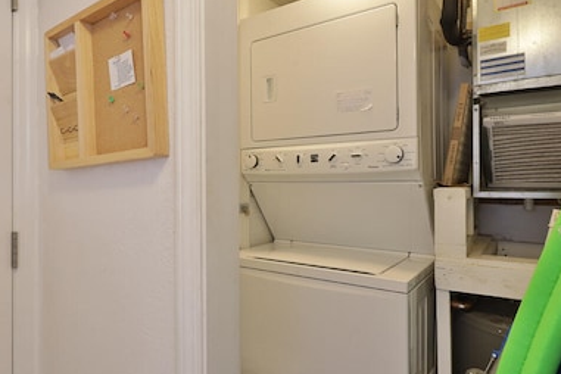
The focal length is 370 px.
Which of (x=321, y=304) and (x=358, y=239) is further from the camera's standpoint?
(x=358, y=239)

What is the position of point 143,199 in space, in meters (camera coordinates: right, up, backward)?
(-0.34, -0.03, -0.86)

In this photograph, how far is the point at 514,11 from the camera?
1.73 metres

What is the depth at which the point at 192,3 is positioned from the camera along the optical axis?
77 centimetres

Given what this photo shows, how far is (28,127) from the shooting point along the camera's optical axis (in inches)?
42.2

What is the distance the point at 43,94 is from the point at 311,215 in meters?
1.38

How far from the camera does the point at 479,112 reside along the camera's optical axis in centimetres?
181

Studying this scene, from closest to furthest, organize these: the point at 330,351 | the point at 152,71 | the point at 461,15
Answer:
the point at 152,71 < the point at 330,351 < the point at 461,15

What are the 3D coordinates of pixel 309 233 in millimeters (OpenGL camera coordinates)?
(133, -250, -2063)

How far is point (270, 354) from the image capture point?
1696mm

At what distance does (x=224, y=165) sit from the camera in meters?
0.85

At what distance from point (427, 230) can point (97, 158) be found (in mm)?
1463

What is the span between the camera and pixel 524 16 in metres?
1.71

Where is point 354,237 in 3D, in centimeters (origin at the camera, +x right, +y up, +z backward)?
(34, -25, -197)

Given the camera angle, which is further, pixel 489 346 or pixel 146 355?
pixel 489 346

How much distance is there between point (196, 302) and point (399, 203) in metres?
1.24

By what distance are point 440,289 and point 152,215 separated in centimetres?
127

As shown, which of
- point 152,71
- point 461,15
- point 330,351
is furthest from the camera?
point 461,15

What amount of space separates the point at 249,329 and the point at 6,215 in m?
1.17

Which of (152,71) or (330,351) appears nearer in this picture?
(152,71)

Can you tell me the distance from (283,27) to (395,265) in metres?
1.23

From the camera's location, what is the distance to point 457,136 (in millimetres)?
1924

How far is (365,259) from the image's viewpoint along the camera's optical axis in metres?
1.80
